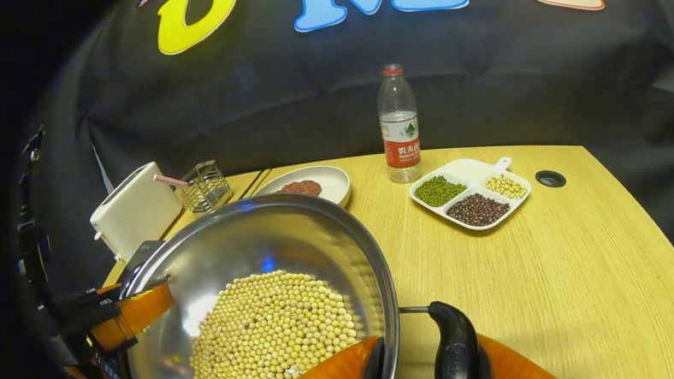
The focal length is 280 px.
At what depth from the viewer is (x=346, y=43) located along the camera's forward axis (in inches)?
18.97

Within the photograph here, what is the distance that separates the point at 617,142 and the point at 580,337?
53.7 cm

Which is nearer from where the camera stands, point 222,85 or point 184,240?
point 184,240

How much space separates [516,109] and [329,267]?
493 millimetres

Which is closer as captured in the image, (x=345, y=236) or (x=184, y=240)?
(x=345, y=236)

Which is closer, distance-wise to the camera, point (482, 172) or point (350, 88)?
point (482, 172)

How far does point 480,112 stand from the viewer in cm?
47.6

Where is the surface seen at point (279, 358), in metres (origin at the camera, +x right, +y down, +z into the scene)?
(-0.056, 0.141, 0.172)

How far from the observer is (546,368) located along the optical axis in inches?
5.21

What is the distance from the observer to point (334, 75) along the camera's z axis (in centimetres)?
52.9

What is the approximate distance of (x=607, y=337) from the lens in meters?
0.12

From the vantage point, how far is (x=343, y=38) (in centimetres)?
47.7

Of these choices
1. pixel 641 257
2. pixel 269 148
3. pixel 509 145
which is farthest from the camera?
pixel 269 148

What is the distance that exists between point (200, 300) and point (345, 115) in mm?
477

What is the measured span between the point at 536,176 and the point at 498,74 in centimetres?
24.0

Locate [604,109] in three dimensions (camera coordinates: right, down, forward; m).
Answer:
(0.525, -0.228, 0.347)

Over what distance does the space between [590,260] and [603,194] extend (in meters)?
0.17

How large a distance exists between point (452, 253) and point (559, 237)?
0.14 metres

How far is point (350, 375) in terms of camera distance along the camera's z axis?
9.0cm

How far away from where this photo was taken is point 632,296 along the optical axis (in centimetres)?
13.7

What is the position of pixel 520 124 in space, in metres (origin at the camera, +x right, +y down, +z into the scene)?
(0.358, -0.167, 0.455)

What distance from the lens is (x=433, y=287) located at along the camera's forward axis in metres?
0.26

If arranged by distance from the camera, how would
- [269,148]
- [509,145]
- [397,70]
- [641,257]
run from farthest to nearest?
[269,148], [509,145], [397,70], [641,257]
